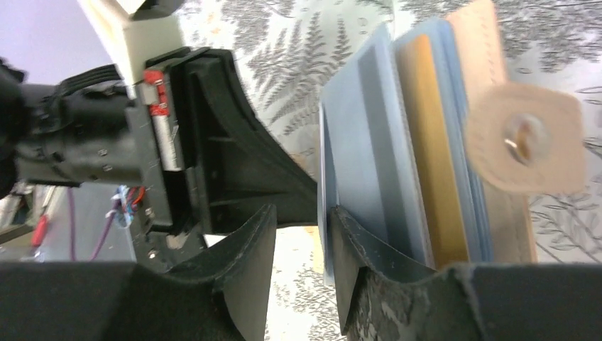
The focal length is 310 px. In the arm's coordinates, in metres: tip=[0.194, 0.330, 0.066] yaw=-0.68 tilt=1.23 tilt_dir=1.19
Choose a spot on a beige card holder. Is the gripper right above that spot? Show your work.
Beige card holder: pixel (523, 134)
Going straight down, the gripper lands at: (366, 221)
Gap right in the image ~ 0.092 m
Gap up in the image ~ 0.018 m
Image right, in the arm's axes = (cos(yaw), sin(yaw)) = (cos(-0.68), sin(-0.68)) = (0.778, -0.629)
Image up, in the arm's axes = (-sin(yaw), cos(yaw)) = (0.629, 0.778)
Move = gap right * image right + gap up * image up = 0.092 * (0.778, -0.629) + 0.018 * (0.629, 0.778) = (0.083, -0.044) m
New position = tip + move = (0.194, 0.330) + (0.083, -0.044) = (0.277, 0.286) m
Length of the move = sqrt(0.083**2 + (-0.044)**2) = 0.094 m
Lined up (within 0.02 m)? 0.094 >= 0.02, so no
